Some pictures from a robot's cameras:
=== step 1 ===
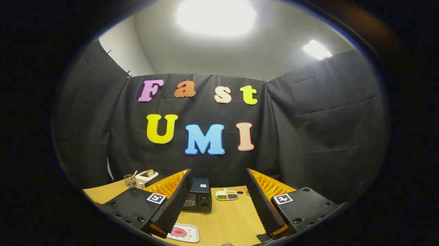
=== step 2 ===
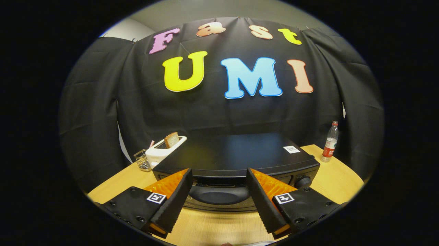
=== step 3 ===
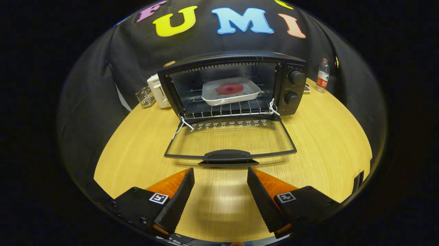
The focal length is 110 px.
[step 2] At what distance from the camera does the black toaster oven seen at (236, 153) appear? About 21.9 centimeters.
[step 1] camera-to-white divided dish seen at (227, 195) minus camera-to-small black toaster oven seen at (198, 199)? About 26.0 centimeters.
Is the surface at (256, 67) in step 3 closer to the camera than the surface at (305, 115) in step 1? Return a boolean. True
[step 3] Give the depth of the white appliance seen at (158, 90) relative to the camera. About 31.8 centimeters.
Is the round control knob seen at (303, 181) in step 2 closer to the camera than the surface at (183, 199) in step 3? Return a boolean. False
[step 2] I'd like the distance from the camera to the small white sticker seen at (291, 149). About 20.5 centimeters.
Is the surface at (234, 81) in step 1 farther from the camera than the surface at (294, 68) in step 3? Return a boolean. True
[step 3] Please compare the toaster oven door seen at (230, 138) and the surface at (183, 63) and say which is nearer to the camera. The surface at (183, 63).
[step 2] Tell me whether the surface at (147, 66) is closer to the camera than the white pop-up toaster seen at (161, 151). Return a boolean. False
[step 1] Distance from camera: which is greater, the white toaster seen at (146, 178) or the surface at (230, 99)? The surface at (230, 99).
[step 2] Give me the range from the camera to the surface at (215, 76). About 59.3 centimeters.
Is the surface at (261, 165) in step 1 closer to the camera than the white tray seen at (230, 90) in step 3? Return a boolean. False
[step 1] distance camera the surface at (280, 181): About 70.6 centimeters.
